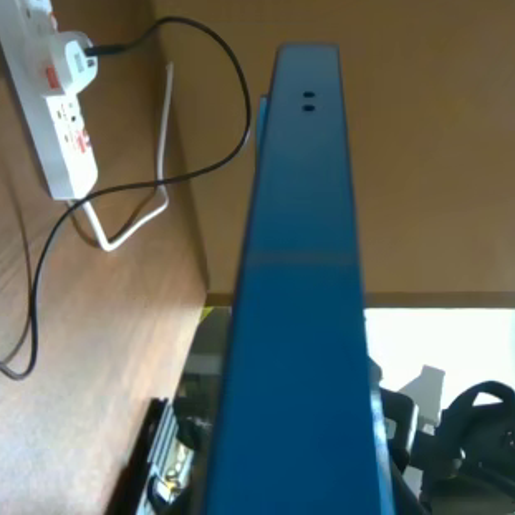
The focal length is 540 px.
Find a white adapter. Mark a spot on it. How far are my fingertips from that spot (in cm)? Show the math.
Where the fingertips would meet: pixel (308, 408), depth ≈ 9.5 cm
White adapter: pixel (53, 70), depth ≈ 43.6 cm
Forward = object depth - fingertip depth = 43.6 - 9.5 = 34.1 cm
Right of the fingertips ≈ -21.1 cm
Down from the fingertips ≈ -15.4 cm
Straight-line distance = √(forward² + right² + down²) = √(34.1² + (-21.1)² + (-15.4)²) = 43.0 cm
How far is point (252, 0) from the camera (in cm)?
79.5
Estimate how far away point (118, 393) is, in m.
0.622
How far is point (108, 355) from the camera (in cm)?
60.4
